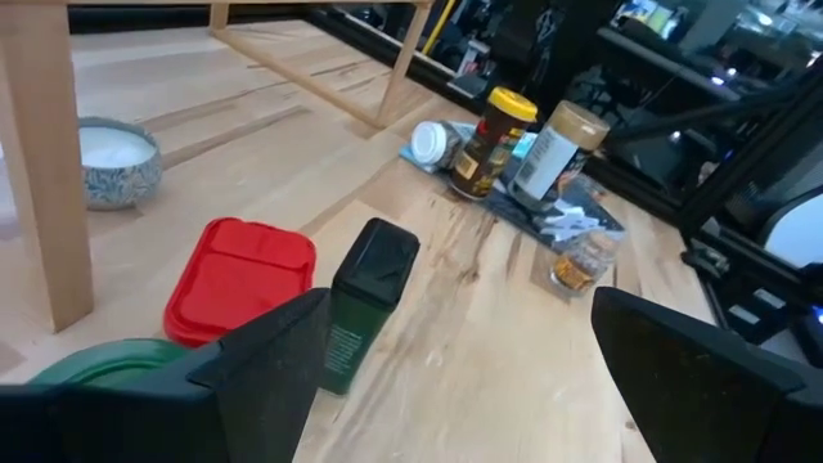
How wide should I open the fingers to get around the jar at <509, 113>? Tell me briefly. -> Approximately 4.3cm.
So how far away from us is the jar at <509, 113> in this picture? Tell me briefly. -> Around 39.3cm.
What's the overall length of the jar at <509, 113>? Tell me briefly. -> around 11.4cm
